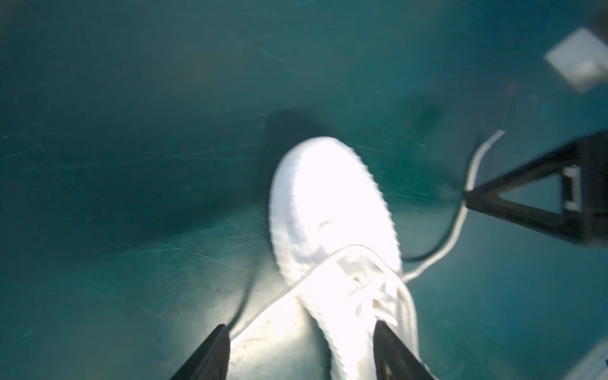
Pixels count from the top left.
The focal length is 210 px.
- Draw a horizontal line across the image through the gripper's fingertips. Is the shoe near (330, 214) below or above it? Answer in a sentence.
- In the image, the shoe near (330, 214) is above the gripper's fingertips.
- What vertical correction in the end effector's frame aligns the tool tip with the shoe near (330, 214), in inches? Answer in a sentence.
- It's 0.9 inches up.
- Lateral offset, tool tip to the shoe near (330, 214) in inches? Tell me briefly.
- Best guess: 0.8 inches to the right.
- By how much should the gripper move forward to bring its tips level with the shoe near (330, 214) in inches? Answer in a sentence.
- That'd be 2.3 inches.
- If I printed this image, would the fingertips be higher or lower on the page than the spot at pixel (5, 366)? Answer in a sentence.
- In the image, the fingertips appear higher than the spot at pixel (5, 366).
